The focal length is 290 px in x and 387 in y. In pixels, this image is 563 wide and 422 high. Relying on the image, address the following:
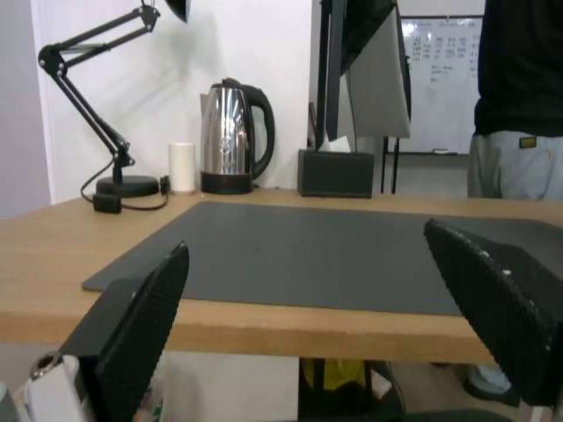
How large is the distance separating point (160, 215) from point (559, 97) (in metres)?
1.365

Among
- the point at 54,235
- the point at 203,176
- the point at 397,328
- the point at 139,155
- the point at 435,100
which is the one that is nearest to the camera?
the point at 397,328

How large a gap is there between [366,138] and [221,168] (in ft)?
7.165

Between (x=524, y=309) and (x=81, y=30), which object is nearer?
(x=524, y=309)

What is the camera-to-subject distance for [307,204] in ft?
2.260

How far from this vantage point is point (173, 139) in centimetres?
87.9

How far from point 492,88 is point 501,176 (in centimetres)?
27.7

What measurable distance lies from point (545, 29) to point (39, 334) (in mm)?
1479

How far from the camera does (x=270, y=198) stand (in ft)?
2.417

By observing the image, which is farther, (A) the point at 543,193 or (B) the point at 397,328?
(A) the point at 543,193

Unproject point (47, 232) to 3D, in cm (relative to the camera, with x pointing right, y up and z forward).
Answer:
(-34.6, -2.1, 42.0)

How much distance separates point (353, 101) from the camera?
1.977 m

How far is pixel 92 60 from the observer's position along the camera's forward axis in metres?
0.843

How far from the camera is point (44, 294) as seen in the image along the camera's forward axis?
0.860ft

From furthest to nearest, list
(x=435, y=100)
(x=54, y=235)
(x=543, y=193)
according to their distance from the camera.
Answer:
(x=435, y=100), (x=543, y=193), (x=54, y=235)

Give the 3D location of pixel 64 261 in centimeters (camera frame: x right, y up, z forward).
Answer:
(-25.4, -4.2, 33.2)

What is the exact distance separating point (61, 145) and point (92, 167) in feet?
0.357

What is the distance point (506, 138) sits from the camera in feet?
3.588

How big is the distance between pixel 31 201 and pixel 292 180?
78.5 centimetres

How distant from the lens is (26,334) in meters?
0.233

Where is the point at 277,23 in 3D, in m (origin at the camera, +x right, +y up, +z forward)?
(-0.007, 0.409, 0.812)

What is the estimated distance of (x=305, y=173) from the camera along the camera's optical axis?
76.7cm

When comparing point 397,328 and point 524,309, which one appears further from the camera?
point 397,328
